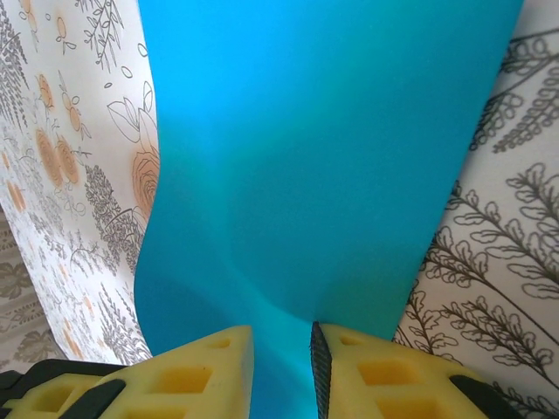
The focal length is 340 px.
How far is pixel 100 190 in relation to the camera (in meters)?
0.178

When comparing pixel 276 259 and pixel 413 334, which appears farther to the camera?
pixel 276 259

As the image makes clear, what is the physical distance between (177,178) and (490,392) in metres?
0.100

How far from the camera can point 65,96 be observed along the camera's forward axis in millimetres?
171

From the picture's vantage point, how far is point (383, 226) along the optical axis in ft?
0.222

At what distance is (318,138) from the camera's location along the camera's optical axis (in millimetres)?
72

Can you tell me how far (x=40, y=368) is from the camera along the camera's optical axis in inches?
5.02

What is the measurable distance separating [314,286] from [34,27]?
19.1 cm

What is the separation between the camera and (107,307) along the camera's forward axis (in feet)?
0.814

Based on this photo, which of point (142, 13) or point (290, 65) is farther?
point (142, 13)

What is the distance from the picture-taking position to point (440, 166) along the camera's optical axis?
56 mm

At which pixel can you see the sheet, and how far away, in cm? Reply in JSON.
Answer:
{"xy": [323, 148], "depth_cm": 7.2}

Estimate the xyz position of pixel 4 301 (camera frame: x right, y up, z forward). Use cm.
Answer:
(-48.5, -16.2, 59.0)

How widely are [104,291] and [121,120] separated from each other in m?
0.153

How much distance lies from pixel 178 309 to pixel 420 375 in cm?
9.8

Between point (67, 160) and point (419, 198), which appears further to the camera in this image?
point (67, 160)

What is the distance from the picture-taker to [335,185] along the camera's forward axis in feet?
0.238

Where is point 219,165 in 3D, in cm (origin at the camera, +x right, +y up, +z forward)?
(-1.8, 1.3, 9.8)
